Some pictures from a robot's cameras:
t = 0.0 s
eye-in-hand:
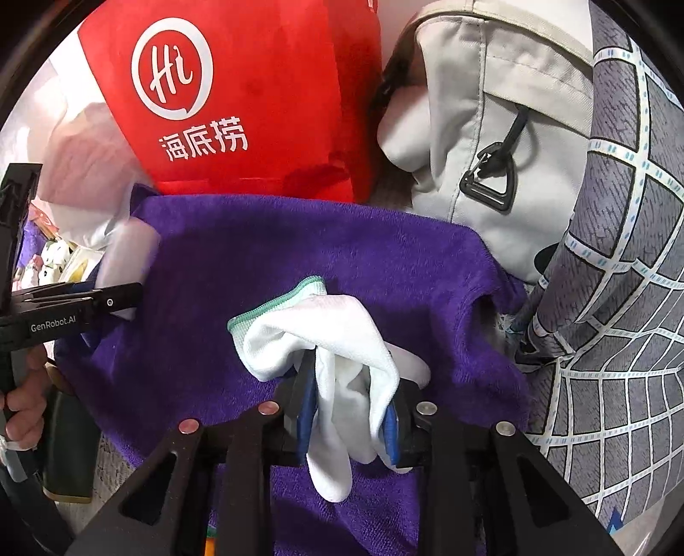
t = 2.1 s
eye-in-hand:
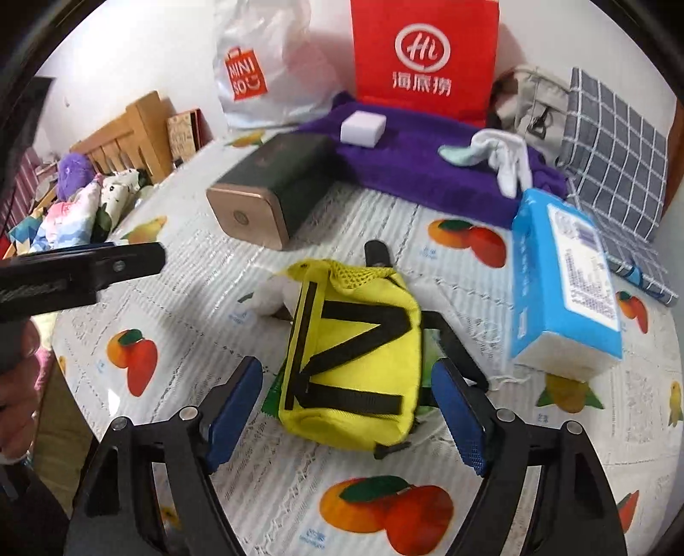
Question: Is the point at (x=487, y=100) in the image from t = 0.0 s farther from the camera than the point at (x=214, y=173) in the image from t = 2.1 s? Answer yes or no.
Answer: No.

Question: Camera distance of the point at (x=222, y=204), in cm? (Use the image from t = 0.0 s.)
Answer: 18.9 cm.

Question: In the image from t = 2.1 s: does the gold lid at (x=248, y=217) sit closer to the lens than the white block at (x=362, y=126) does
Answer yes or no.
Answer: Yes.

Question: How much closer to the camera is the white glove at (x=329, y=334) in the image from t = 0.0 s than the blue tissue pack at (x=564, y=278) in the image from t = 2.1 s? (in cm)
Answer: 4.8 cm.

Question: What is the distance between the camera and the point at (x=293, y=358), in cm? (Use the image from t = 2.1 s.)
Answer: 14.3 cm.

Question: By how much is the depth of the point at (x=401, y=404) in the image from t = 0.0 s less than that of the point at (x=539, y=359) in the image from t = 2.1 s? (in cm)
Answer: 6.6 cm.

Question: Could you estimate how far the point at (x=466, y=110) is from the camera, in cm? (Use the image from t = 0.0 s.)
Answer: 10.9 cm.

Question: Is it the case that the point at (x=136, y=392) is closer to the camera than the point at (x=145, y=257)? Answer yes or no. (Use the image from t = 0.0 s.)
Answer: Yes.

